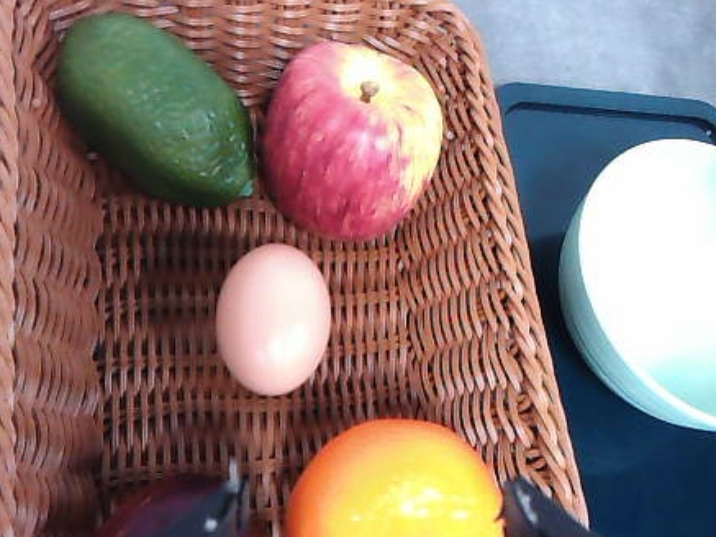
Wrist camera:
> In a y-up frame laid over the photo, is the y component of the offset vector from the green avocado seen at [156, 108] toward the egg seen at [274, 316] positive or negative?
negative
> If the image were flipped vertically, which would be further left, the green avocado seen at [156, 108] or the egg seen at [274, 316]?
the green avocado
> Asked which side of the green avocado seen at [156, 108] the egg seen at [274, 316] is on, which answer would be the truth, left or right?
right
